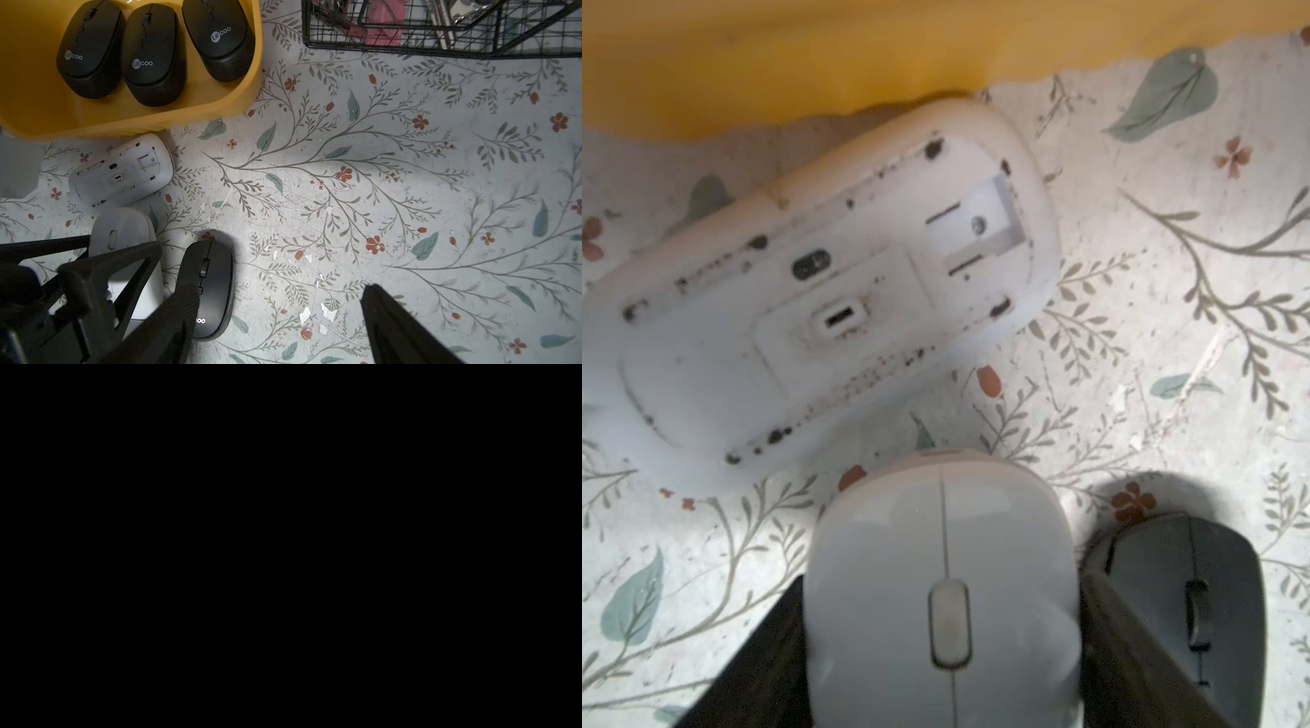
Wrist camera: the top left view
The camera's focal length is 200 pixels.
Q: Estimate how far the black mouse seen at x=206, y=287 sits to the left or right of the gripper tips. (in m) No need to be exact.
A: 0.08 metres left
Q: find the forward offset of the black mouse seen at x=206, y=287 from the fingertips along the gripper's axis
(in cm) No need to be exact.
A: ~7 centimetres
